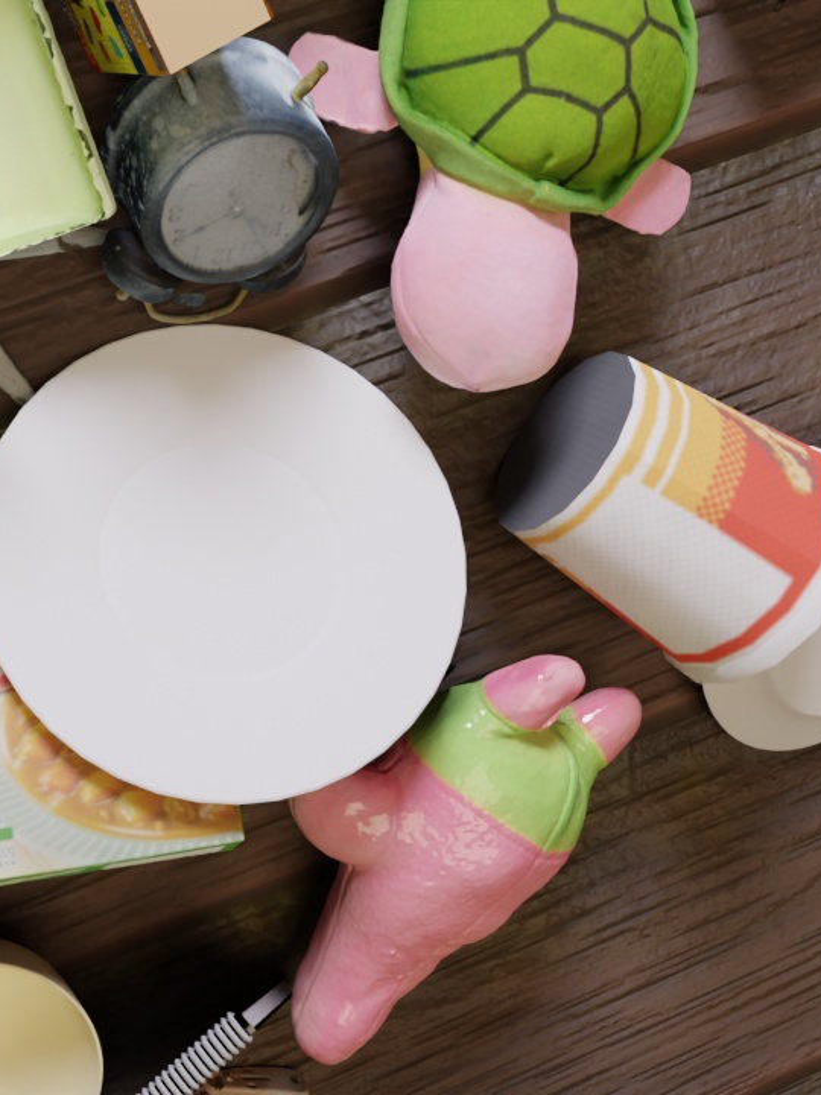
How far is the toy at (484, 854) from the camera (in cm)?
68.0
